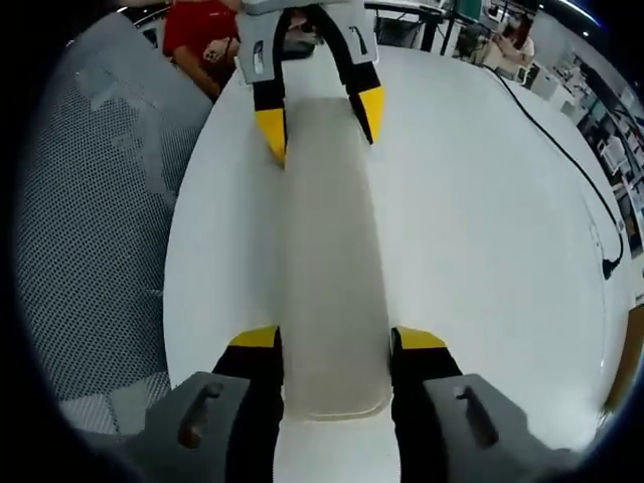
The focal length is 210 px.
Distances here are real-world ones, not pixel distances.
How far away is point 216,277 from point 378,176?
0.149 metres

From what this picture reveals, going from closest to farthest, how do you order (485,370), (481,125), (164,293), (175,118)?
(485,370), (164,293), (175,118), (481,125)

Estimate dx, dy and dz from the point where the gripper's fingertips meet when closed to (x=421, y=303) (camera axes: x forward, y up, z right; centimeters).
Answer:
(0.1, 1.0, 4.7)

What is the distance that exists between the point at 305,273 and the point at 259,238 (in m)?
0.060

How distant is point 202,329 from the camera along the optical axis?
121 millimetres

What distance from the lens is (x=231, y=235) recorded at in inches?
5.87

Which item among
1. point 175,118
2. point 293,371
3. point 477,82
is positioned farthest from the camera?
point 477,82

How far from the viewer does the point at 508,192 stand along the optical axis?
6.44 inches

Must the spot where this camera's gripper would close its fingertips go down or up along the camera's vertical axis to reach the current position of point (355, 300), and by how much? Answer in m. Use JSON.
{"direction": "up", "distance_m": 0.024}

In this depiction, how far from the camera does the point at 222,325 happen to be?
0.124m

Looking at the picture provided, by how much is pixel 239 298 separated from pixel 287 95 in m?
0.236

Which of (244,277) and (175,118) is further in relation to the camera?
(175,118)

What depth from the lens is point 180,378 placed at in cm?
10.4

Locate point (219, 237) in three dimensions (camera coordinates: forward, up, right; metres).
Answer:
(0.149, -0.002, -0.088)

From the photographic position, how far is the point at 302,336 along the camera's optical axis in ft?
0.304

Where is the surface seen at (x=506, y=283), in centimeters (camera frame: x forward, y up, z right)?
(13.0, -4.0, 14.4)

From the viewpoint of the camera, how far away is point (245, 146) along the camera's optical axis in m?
0.186

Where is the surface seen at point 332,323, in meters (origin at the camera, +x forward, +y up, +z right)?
(0.094, -0.042, 0.000)

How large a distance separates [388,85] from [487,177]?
0.177 metres

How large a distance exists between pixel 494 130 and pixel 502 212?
0.479 feet

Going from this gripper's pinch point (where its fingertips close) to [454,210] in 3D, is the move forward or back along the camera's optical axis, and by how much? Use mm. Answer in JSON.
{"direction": "forward", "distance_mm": 27}

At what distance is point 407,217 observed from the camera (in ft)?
0.500

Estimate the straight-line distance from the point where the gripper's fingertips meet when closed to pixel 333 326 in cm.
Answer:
3.8

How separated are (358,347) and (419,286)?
0.066 metres

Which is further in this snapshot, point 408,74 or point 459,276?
point 408,74

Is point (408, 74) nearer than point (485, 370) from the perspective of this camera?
No

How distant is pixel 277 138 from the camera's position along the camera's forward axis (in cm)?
14.6
